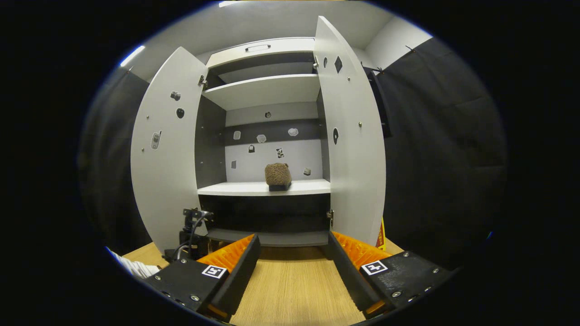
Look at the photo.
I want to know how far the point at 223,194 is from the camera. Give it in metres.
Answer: Depth: 0.427 m.
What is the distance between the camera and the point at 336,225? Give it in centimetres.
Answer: 33.1 cm.
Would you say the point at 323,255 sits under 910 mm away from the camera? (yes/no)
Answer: yes
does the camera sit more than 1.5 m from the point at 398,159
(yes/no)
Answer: no
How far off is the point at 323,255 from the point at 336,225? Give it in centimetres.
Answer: Around 26.9 cm, point to point.
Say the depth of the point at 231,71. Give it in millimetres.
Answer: I'd estimate 499 mm.
